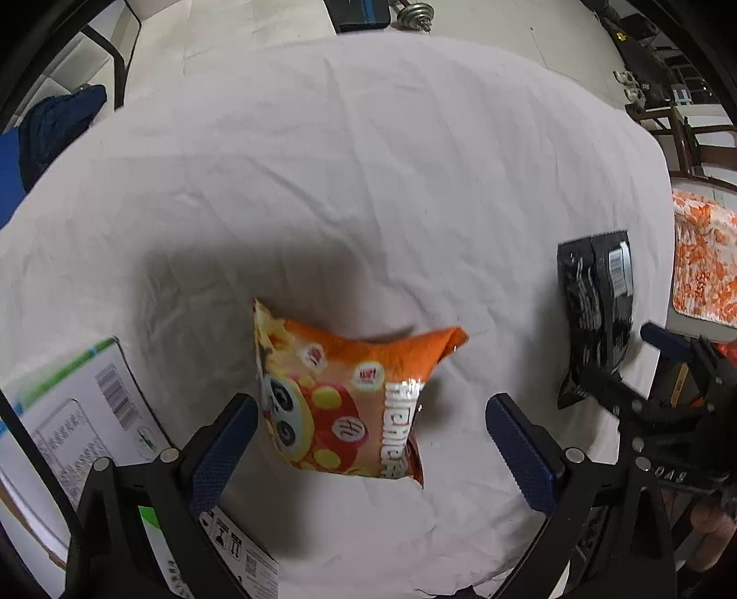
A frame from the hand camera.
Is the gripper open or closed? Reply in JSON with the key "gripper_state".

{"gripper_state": "open"}

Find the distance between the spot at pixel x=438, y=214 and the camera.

approx. 0.109 metres

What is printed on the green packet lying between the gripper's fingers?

The packet between the fingers is orange, not green, and it has a cartoon face with big eyes printed on it.

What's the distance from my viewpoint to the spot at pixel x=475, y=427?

approx. 0.152 metres

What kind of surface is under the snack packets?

They are on a table covered with a wrinkled white cloth.

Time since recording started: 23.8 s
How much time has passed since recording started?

23.8 seconds have passed since recording started.

